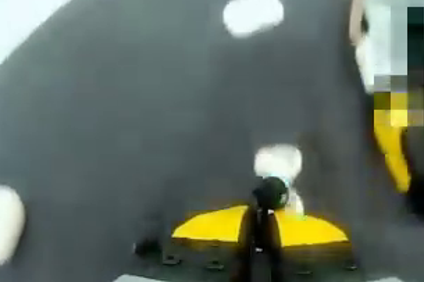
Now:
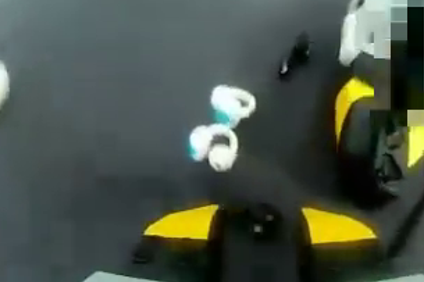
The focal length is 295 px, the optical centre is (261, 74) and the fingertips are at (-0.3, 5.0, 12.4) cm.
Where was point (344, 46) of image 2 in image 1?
[365, 76]
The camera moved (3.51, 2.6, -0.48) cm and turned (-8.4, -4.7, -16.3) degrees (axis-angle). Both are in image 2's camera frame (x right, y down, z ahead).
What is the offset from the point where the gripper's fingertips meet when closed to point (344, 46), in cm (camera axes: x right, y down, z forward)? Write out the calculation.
In image 1: (365, 76)
Lens distortion: too large to triangulate
Depth ≈ 18.3 cm
Right of the camera ≈ 5.3 cm
Down from the camera ≈ -1.8 cm
From the fingertips = (right, down, depth) - fingertips = (5.3, -1.8, 18.3) - (-0.3, 5.0, 12.4) = (5.6, -6.8, 5.9) cm
Is that point where the fingertips would close? no
